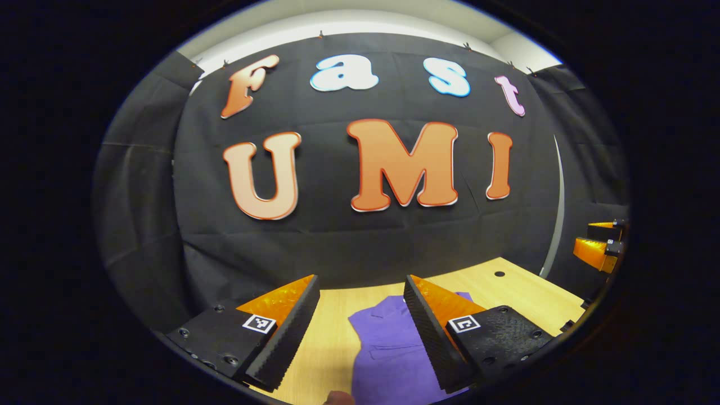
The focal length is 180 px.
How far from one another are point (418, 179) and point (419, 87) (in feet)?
1.29

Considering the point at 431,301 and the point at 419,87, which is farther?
the point at 419,87

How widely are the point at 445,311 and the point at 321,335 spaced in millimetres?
554

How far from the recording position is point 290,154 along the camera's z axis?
1.716ft

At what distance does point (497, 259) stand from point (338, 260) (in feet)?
2.84

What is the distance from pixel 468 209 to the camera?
0.63m

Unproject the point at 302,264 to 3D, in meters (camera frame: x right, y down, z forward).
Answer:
(-0.224, 0.253, 0.642)

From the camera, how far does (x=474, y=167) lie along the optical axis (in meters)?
0.58

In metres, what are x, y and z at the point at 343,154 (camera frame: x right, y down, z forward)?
(-0.050, -0.186, 0.539)

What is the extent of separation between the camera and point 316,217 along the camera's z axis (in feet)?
1.94

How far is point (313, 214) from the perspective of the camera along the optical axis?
0.58 meters

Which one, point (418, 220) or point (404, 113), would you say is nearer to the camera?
point (404, 113)

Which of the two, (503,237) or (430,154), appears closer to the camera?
(430,154)

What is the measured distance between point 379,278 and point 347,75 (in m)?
0.91

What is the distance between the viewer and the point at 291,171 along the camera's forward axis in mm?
539

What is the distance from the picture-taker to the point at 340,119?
50.9cm

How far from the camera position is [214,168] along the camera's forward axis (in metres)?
0.52

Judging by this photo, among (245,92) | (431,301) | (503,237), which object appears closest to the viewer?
(431,301)

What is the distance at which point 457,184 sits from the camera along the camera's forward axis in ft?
1.93

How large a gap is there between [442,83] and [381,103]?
0.961 feet

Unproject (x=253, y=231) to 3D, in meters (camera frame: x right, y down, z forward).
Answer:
(-0.401, 0.105, 0.586)

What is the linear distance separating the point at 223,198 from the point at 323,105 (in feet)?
1.75

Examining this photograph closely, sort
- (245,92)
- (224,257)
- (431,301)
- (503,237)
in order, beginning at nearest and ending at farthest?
(431,301), (245,92), (224,257), (503,237)
